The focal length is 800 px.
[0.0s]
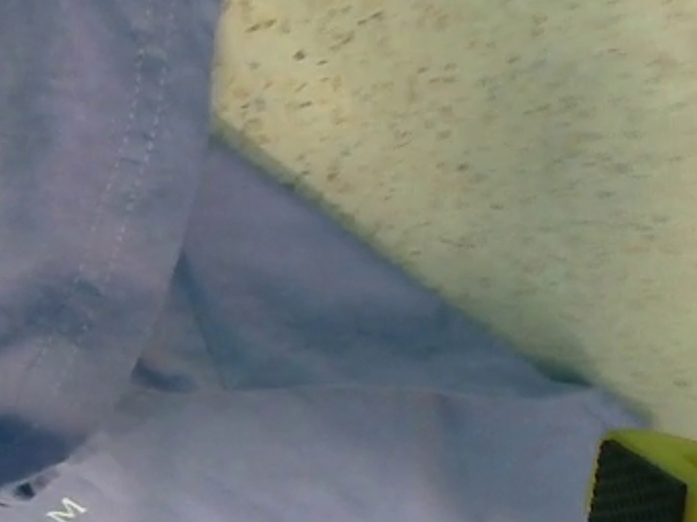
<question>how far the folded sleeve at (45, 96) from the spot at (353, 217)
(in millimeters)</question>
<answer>Roughly 107 mm</answer>
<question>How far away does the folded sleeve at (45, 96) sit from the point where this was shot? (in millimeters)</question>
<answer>Roughly 163 mm</answer>
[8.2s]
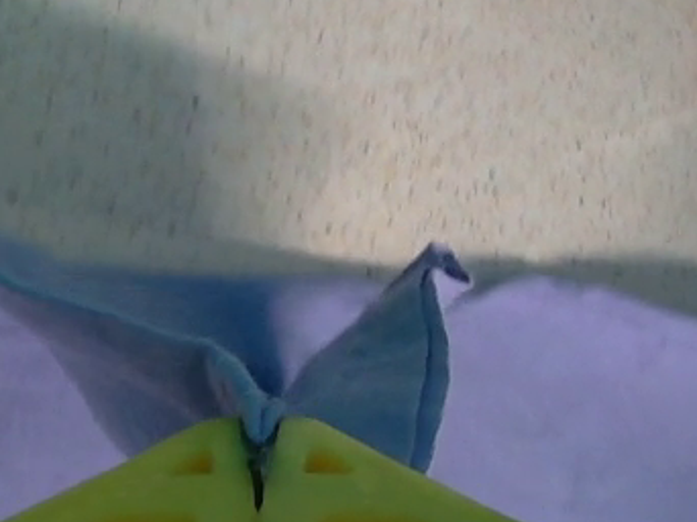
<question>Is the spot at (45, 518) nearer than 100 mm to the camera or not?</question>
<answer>Yes</answer>
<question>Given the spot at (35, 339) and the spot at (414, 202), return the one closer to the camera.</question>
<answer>The spot at (35, 339)</answer>
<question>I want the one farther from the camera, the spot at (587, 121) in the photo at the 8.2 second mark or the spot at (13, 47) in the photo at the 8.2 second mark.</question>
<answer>The spot at (587, 121) in the photo at the 8.2 second mark</answer>
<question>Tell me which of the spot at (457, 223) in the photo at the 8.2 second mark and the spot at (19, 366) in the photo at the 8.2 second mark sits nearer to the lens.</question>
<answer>The spot at (19, 366) in the photo at the 8.2 second mark</answer>
